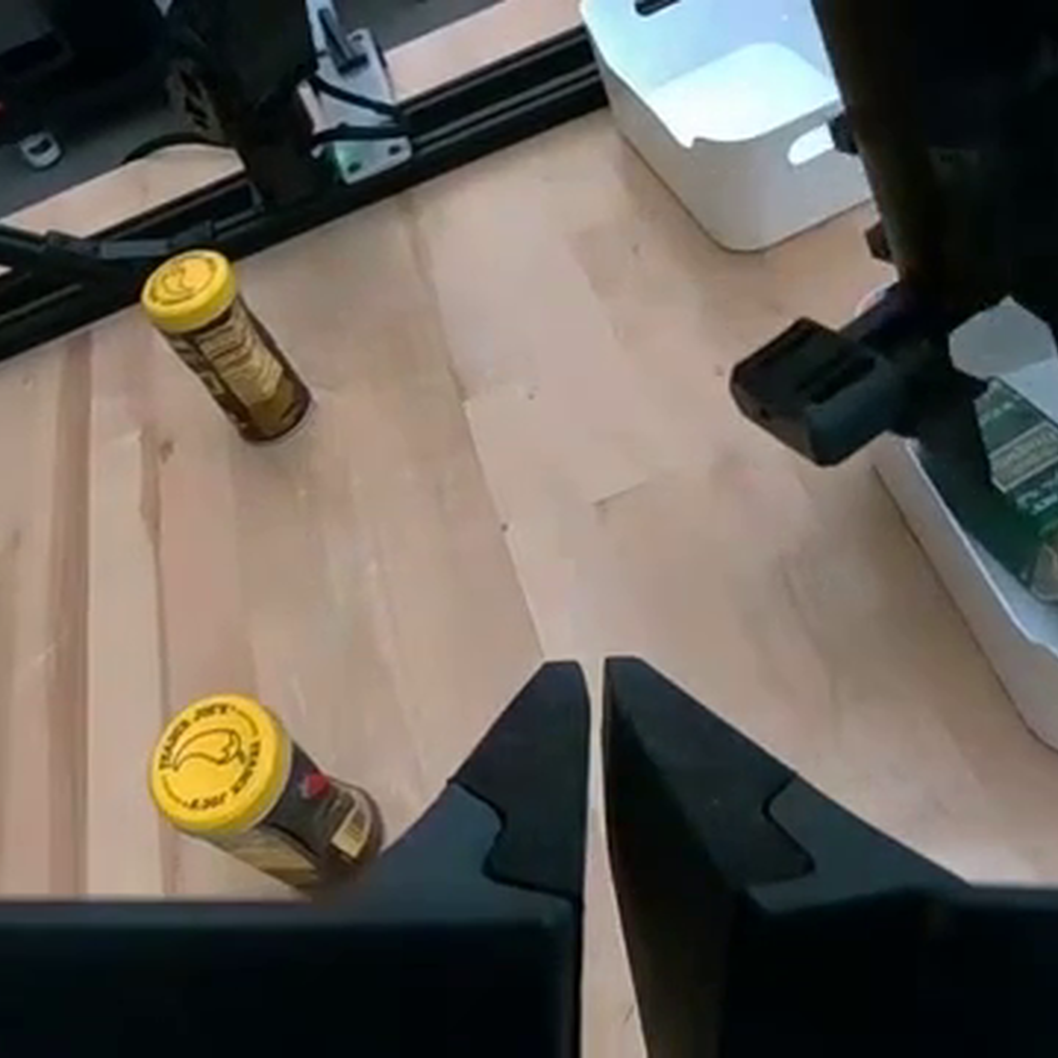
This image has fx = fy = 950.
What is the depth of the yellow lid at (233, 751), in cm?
31.7
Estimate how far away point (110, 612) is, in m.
0.522
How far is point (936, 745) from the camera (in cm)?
36.6
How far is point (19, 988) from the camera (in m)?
0.036
